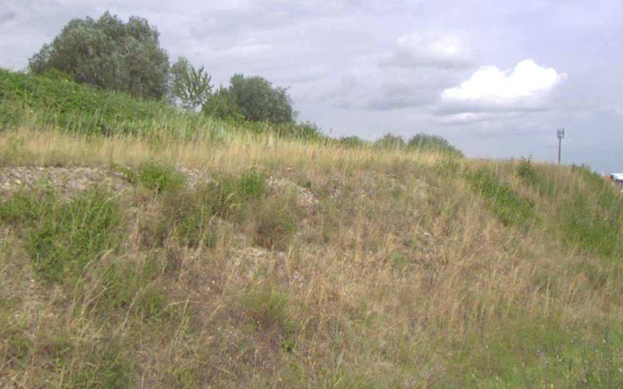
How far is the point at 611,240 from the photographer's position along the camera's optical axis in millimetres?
16103

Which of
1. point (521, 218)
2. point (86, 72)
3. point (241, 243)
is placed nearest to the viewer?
point (241, 243)

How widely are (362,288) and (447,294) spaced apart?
1528mm

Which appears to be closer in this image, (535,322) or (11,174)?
(11,174)

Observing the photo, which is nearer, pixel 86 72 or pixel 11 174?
pixel 11 174

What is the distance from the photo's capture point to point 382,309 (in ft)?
25.9

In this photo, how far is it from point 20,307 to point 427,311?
521cm

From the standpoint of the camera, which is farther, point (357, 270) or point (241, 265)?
point (357, 270)

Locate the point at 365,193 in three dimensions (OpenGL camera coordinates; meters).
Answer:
(0.91, 0.01, -11.26)

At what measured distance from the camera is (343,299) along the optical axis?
797 centimetres

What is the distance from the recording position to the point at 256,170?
990 centimetres

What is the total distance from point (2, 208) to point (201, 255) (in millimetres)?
2214

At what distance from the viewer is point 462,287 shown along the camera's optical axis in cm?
976

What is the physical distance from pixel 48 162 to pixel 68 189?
0.98 meters

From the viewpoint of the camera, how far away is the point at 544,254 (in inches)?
525

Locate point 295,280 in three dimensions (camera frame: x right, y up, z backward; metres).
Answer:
(-0.20, -1.01, -7.83)

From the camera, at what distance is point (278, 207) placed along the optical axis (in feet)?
28.8

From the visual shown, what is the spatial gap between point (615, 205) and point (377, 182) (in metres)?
13.3

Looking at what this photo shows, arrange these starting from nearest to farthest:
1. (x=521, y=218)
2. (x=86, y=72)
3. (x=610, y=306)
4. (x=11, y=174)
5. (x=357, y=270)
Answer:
(x=11, y=174), (x=357, y=270), (x=610, y=306), (x=521, y=218), (x=86, y=72)

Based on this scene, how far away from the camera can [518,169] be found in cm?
2137

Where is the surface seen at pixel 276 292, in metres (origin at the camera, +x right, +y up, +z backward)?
(-0.39, -1.03, -7.01)

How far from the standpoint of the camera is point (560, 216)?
1885 centimetres

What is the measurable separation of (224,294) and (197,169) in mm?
3011
